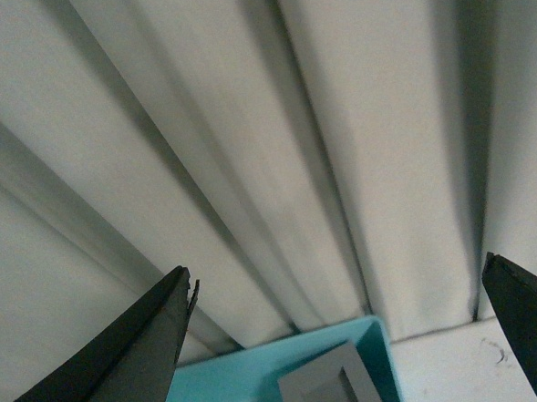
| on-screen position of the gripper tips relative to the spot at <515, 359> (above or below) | above |
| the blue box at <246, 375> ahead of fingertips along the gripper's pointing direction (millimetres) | 179 |
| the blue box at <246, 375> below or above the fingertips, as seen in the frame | below |
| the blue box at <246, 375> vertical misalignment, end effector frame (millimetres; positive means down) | 331 |
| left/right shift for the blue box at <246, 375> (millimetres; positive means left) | 62 |
